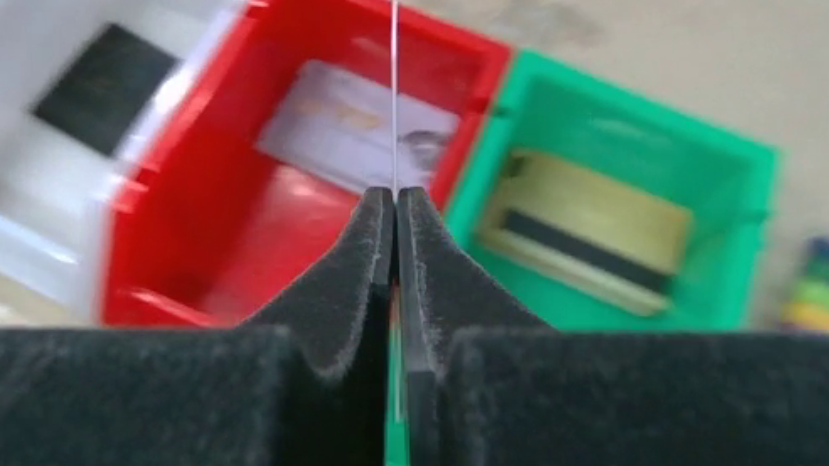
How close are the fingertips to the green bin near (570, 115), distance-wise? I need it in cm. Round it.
20
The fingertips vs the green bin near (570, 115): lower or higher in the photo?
lower
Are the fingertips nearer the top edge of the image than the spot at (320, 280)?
yes
